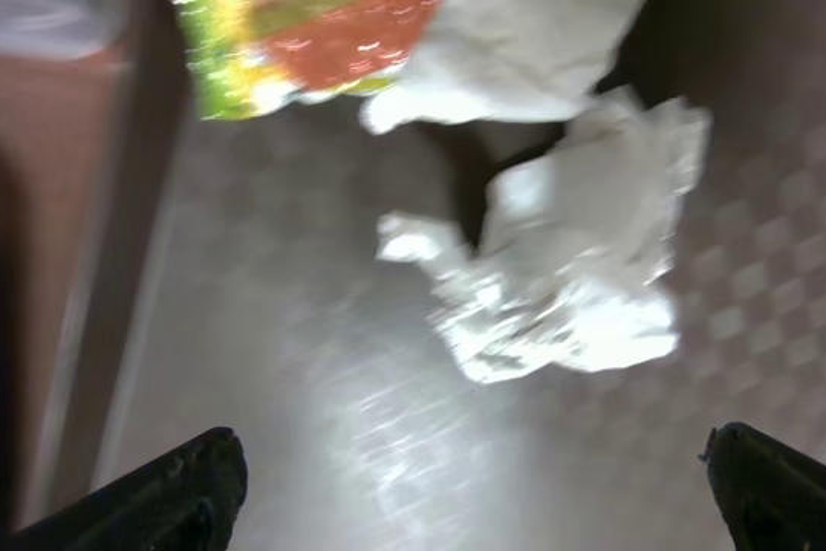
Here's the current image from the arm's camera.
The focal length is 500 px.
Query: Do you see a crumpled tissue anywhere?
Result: Yes
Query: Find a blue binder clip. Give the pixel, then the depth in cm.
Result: This image doesn't seem to have a blue binder clip in it.
